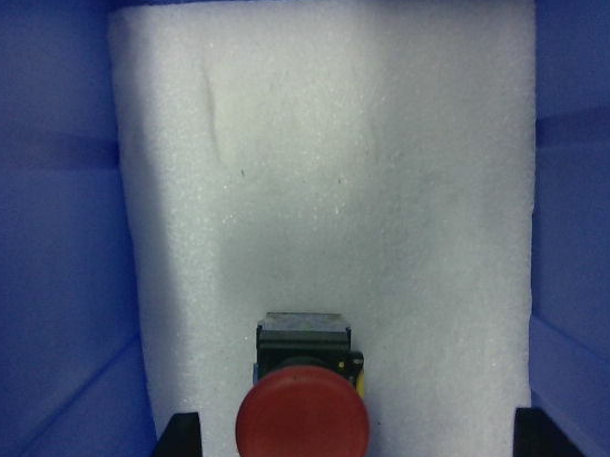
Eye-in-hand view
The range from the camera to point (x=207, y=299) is 21.6 cm.
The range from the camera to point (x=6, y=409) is 13.2 cm.
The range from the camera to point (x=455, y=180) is 21.2 cm.
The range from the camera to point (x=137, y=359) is 21.7 cm.
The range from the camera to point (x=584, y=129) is 17.8 cm.
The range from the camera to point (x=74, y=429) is 16.5 cm.
